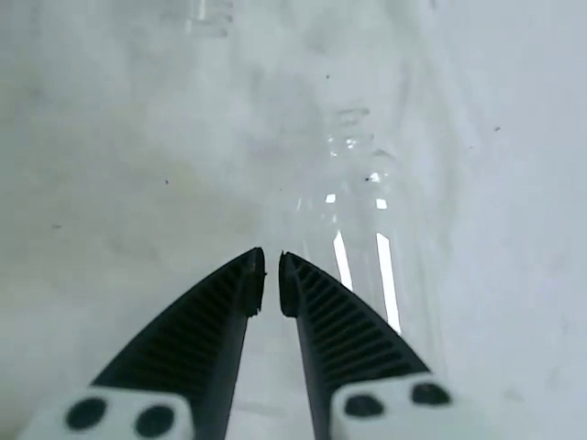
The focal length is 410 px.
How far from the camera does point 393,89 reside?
151mm

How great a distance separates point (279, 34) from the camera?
0.467 feet

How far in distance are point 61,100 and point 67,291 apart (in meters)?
0.07

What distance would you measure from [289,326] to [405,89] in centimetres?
9.9

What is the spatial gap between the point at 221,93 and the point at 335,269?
0.08m

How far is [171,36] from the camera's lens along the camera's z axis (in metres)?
0.14

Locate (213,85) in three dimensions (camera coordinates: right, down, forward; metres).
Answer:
(-0.030, -0.046, 0.142)

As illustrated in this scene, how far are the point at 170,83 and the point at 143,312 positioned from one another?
81 millimetres

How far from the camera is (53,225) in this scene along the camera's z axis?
141 millimetres

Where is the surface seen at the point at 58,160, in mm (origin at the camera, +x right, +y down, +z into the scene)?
(-81, -20, 138)

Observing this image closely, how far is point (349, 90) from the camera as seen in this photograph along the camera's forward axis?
149mm

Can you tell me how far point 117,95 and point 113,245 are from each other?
0.05m

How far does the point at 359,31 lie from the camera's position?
0.480 feet

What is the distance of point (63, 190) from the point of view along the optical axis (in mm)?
140

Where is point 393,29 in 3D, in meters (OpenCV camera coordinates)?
(0.033, -0.068, 0.148)

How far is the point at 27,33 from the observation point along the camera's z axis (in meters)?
0.13

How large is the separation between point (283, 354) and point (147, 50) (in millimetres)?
119

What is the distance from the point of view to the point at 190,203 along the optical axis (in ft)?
0.48
